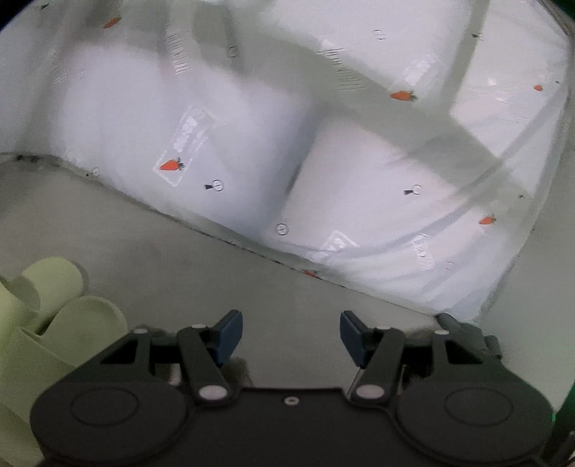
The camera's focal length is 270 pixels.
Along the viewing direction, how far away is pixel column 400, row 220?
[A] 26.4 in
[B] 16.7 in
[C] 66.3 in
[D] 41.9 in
A

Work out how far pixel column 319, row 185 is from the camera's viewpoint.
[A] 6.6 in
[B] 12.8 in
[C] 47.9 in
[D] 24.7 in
D

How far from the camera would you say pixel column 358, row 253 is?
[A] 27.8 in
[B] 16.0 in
A

